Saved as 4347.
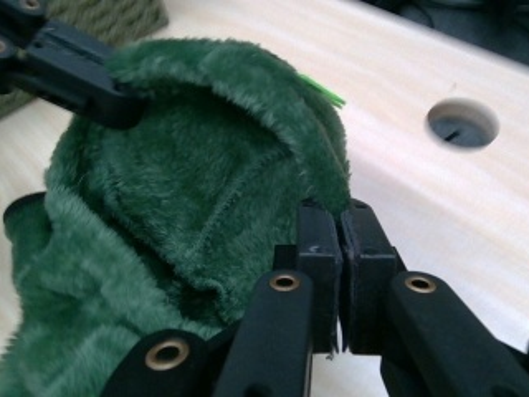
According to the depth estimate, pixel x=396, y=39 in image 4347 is 31.1 cm from the camera.
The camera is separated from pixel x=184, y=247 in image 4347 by 15.0 cm.
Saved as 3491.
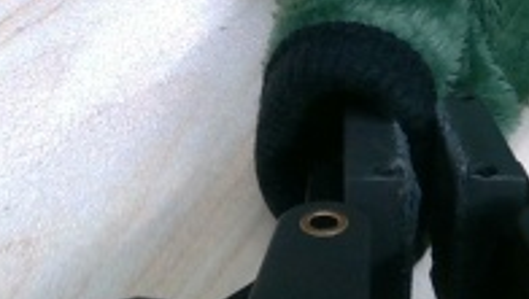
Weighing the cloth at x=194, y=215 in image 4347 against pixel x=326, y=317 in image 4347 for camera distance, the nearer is pixel x=326, y=317 in image 4347.
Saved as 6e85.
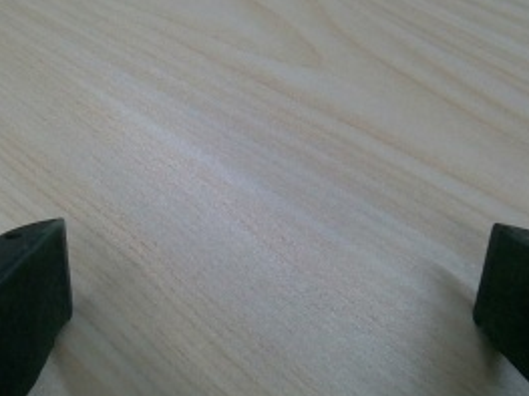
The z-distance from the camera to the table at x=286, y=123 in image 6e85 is 12.5 cm.
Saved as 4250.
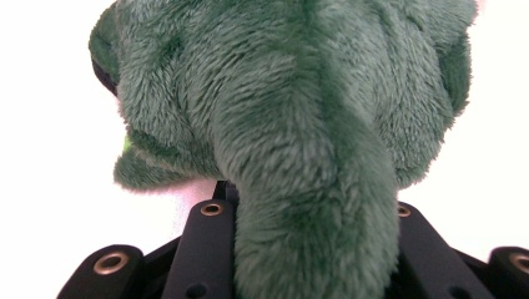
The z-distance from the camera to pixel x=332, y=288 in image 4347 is 7.5 cm.
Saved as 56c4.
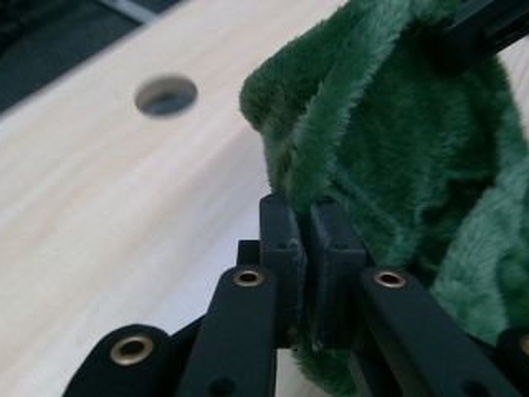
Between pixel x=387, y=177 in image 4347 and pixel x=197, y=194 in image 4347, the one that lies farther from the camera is pixel x=387, y=177 in image 4347.
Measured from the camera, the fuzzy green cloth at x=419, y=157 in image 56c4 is 15.3 cm away.
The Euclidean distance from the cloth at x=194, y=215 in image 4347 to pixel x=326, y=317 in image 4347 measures 8.3 cm.
